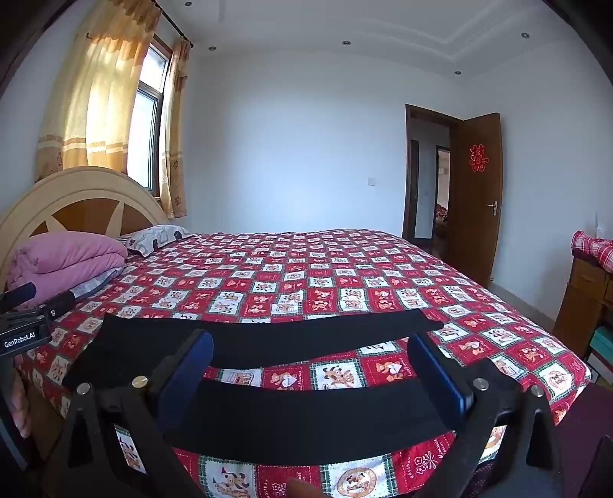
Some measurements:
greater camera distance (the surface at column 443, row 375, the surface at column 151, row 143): the surface at column 151, row 143
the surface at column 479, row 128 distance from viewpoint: 1.86 m
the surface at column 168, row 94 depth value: 1.42 m
